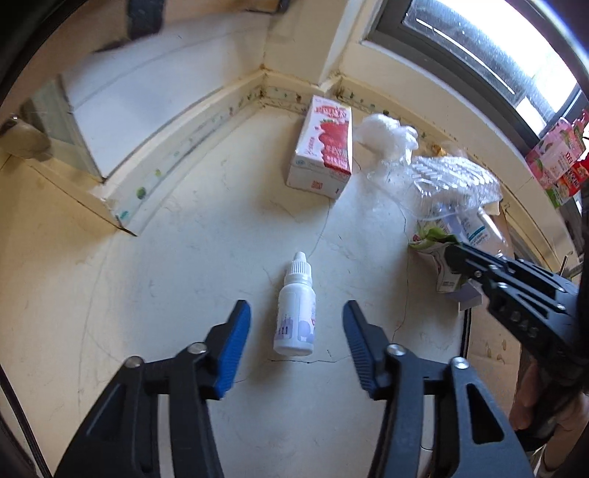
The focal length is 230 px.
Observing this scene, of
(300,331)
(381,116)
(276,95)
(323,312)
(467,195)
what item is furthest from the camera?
(276,95)

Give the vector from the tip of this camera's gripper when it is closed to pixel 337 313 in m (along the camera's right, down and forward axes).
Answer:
(0.033, 0.013, 0.033)

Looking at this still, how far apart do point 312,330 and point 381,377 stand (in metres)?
0.065

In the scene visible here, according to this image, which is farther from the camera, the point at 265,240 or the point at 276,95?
the point at 276,95

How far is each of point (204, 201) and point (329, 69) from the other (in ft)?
0.855

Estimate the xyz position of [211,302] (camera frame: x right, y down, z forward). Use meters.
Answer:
(-0.057, 0.037, 0.149)

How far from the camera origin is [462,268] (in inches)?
5.37

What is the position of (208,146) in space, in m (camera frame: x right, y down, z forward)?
(-0.089, -0.109, 0.211)

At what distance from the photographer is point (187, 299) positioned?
14.6cm

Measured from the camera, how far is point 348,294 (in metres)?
0.172

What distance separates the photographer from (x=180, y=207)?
17.6 cm

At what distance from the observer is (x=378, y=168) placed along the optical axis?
251 mm

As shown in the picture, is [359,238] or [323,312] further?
[359,238]

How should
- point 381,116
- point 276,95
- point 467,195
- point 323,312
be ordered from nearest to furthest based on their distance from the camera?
1. point 323,312
2. point 467,195
3. point 381,116
4. point 276,95

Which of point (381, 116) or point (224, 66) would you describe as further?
point (381, 116)

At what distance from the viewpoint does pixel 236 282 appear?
159mm

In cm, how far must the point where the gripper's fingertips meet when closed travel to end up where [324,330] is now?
4.2

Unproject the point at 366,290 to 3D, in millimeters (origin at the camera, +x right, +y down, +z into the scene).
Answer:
(60, 34, 177)

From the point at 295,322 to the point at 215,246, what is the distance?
0.283ft

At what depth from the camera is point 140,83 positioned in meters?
0.107

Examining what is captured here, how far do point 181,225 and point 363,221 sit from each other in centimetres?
16.2

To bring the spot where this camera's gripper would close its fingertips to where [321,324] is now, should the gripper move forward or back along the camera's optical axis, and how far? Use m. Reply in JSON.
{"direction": "forward", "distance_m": 0.027}

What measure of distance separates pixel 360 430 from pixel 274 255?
0.506 feet

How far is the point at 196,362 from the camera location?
2.68 inches

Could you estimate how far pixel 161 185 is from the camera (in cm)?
17.9

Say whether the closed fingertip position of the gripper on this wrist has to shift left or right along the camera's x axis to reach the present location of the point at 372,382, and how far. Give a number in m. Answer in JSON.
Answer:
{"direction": "right", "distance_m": 0.028}

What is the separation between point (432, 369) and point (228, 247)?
153 mm
